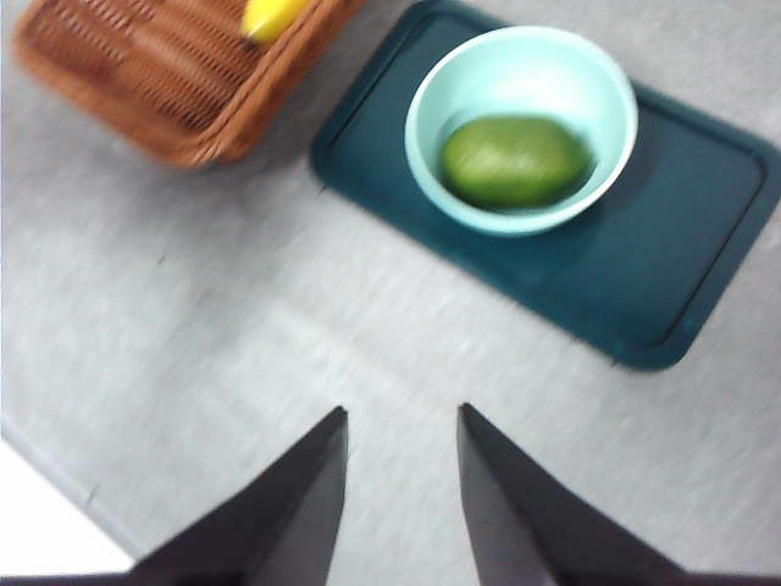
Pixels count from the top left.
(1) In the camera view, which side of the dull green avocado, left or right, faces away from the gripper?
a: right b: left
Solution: a
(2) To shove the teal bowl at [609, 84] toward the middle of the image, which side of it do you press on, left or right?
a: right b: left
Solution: a
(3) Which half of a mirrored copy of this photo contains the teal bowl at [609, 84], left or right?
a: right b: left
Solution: b
